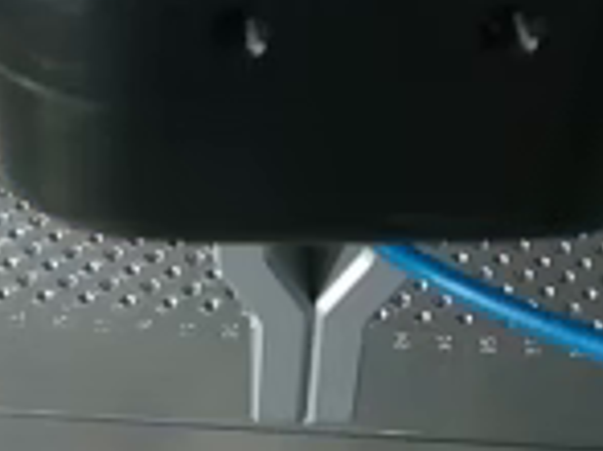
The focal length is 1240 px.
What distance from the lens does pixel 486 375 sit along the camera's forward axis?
567 mm

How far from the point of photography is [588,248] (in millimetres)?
628

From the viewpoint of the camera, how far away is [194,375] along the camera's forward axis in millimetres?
555

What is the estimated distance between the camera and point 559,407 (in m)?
0.556

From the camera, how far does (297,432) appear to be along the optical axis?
1.761ft

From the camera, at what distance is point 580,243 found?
630 millimetres

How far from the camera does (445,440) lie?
0.540 metres

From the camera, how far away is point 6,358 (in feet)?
1.816

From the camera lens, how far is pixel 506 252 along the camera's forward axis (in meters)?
0.623
